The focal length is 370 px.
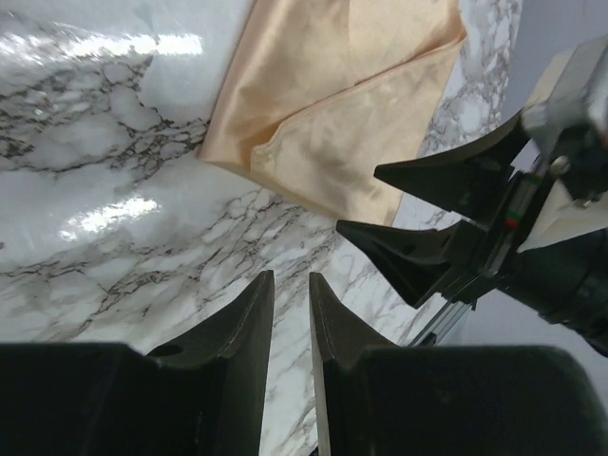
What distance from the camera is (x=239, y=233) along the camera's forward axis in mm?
250

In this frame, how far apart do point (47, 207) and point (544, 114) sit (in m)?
0.202

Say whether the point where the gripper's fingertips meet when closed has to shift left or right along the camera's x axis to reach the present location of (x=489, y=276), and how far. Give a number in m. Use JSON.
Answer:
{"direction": "right", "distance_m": 0.092}

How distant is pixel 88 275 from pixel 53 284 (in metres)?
0.015

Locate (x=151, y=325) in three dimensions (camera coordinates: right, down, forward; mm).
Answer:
(-92, 55, 219)

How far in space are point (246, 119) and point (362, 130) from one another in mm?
131

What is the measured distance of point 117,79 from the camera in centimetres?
16.8

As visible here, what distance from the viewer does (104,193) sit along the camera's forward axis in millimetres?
178

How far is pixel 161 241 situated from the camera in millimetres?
208

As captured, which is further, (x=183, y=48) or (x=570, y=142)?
(x=183, y=48)

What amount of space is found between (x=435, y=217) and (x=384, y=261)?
0.940ft

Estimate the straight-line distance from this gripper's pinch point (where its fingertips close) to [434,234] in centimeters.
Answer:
9.0

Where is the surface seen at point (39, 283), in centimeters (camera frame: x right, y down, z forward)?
(-12.1, 2.3, 16.7)

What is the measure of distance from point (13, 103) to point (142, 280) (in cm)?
10.2

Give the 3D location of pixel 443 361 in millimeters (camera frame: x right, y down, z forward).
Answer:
(12, 11, 33)

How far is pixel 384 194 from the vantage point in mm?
363

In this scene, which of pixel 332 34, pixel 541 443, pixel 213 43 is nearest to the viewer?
pixel 541 443

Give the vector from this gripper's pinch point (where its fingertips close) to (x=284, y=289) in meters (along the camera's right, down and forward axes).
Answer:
(-0.012, 0.028, 0.156)

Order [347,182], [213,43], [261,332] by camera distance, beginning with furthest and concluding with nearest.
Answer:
[347,182] → [213,43] → [261,332]

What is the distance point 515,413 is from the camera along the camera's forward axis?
1.19 inches

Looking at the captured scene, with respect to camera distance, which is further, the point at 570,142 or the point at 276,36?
the point at 276,36

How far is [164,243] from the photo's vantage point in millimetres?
210

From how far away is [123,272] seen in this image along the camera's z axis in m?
0.196

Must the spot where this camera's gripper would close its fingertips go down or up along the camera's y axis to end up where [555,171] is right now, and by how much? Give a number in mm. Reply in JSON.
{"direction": "up", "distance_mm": 41}

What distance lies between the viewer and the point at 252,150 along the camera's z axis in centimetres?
22.2

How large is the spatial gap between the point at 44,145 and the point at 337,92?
0.197 meters

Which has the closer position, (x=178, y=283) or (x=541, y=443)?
(x=541, y=443)
